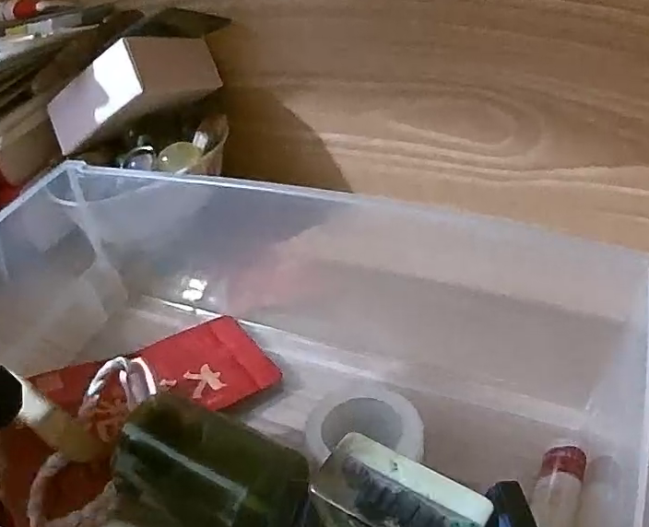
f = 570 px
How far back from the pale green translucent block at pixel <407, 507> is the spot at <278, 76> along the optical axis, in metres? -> 0.210
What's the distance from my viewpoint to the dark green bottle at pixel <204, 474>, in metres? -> 0.152
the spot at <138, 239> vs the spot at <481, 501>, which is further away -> spot at <138, 239>
